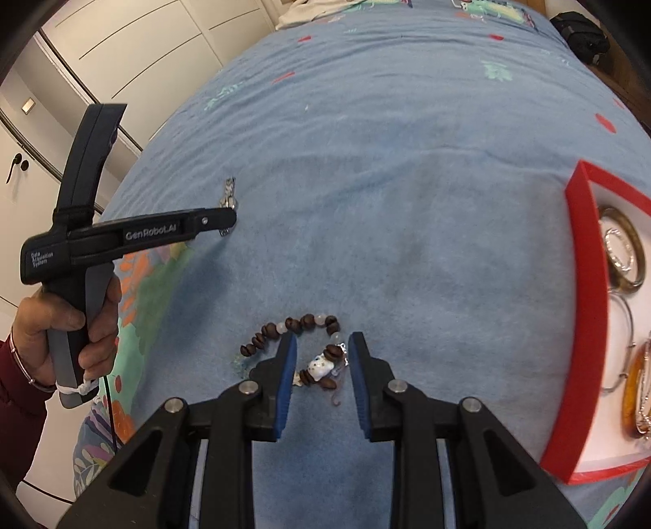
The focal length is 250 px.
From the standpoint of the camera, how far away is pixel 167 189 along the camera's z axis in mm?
294

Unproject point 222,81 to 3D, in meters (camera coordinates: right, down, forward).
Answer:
(-0.271, -0.525, 0.493)

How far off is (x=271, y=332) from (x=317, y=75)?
37.7 cm

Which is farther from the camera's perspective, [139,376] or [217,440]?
[139,376]

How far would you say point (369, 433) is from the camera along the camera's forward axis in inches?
2.59

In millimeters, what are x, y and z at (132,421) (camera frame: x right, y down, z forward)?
(-197, 154, 169)

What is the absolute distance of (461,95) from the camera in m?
0.191

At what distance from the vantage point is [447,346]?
11.7cm

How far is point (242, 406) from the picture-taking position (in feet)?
0.221

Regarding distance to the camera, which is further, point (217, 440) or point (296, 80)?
point (296, 80)

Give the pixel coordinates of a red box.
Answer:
[578,309]

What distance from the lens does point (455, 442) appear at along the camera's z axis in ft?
0.196

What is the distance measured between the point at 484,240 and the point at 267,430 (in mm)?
149

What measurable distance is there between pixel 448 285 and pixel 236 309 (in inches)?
5.71

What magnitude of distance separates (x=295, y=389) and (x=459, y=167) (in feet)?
0.631

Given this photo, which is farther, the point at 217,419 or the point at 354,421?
the point at 354,421

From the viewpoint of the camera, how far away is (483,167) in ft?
0.483

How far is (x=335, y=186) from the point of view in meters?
0.186
